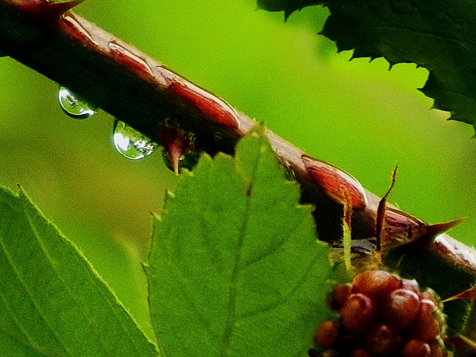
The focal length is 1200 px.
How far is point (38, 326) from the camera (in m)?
0.140
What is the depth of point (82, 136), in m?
0.203
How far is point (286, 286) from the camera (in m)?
0.131
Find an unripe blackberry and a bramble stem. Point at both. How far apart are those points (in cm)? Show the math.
Unripe blackberry: at (382, 332), depth ≈ 13.3 cm
Bramble stem: at (29, 27), depth ≈ 14.4 cm
Difference in the image plane ≈ 5.3 cm
Depth difference = 14.4 − 13.3 = 1.1 cm
Distance = √(difference in the image plane² + depth difference²) = √(5.3² + 1.1²) = 5.4 cm
